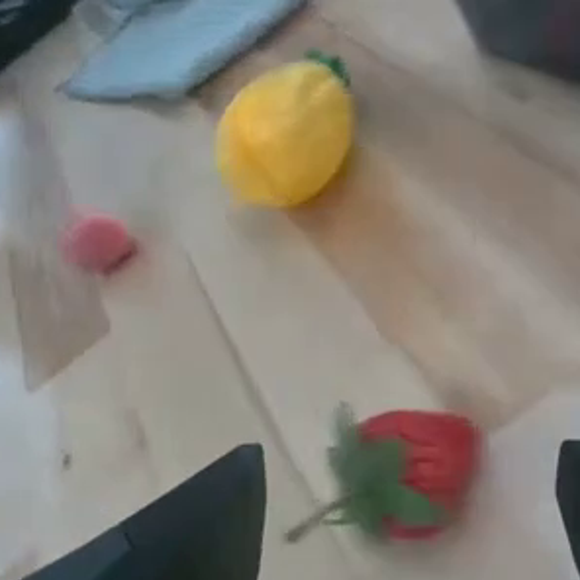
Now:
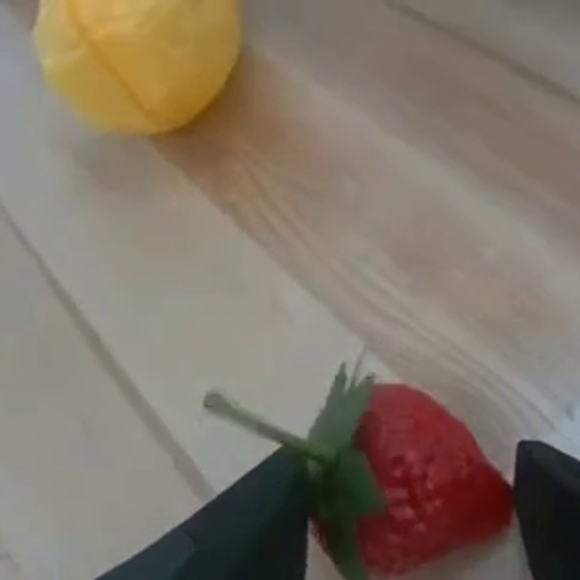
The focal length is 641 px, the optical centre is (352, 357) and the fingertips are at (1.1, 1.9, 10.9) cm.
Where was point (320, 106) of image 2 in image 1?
[404, 191]
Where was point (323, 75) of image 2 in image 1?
[411, 167]
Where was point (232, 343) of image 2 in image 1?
[317, 351]
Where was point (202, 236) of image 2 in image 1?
[309, 277]
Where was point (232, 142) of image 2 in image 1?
[339, 213]
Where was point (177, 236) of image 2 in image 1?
[292, 276]
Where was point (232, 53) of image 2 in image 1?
[341, 154]
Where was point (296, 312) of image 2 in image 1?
[362, 331]
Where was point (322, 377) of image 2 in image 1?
[373, 377]
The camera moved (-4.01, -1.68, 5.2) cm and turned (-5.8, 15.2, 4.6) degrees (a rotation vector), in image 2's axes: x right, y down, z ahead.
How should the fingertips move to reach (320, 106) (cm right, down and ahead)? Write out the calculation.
Same point in image 1: (404, 191)
Lens distortion: small
Without the rotation = (404, 191) rotated by (5.8, -15.2, -4.6) degrees = (214, 119)
Shift in x = 214 − 320 = -106 px
Pixels from centre = 214 − 352 = -138 px
Depth = (focal length × move right − pixels from centre × move ahead) / shift = (641 × (-4.01) − (-138) × 5.2) / (-106) = (-2570.41 − (-717.6)) / (-106) = -1852.81 / (-106) = 17.5 cm
Right of the camera = (x − centre x) × depth / focal length = (320 − 352) × 17.5 / 641 = -0.9 cm
Down from the camera = (y − centre y) × depth / focal length = (106 − 357) × 17.5 / 641 = -6.9 cm
From the fingertips = (right, down, depth) − fingertips = (-0.9, -6.9, 17.5) − (1.1, 1.9, 10.9) = (-2.0, -8.8, 6.6) cm
Would closing now pinch that exact spot? no
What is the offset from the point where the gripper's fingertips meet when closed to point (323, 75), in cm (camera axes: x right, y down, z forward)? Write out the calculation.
Same point in image 1: (411, 167)
Lens distortion: small
Without the rotation = (411, 167) rotated by (5.8, -15.2, -4.6) degrees = (220, 93)
Shift in x = 220 − 323 = -103 px
Pixels from centre = 220 − 352 = -132 px
Depth = (focal length × move right − pixels from centre × move ahead) / shift = (641 × (-4.01) − (-132) × 5.2) / (-103) = (-2570.41 − (-686.4)) / (-103) = -1884.01 / (-103) = 18.3 cm
Right of the camera = (x − centre x) × depth / focal length = (323 − 352) × 18.3 / 641 = -0.8 cm
Down from the camera = (y − centre y) × depth / focal length = (75 − 357) × 18.3 / 641 = -8.1 cm
From the fingertips = (right, down, depth) − fingertips = (-0.8, -8.1, 18.3) − (1.1, 1.9, 10.9) = (-1.9, -10.0, 7.4) cm
Would closing now pinch that exact spot? no
